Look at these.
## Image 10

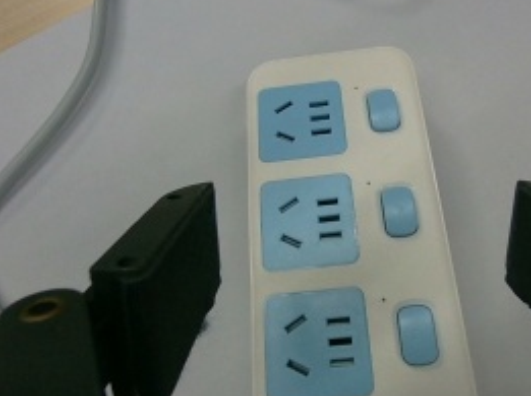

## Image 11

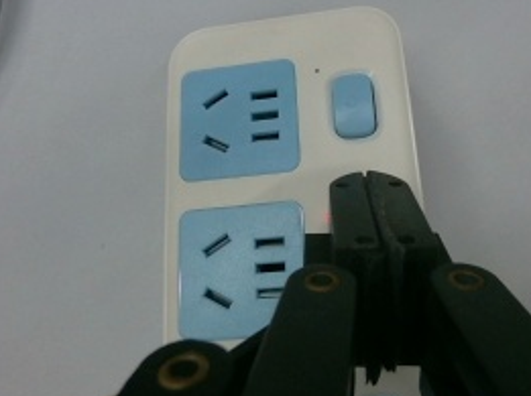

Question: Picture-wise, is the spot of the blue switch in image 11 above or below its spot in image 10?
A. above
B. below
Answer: A.

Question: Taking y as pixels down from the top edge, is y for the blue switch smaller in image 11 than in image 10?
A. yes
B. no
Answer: A.

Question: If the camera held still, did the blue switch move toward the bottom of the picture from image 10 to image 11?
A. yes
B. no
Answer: B.

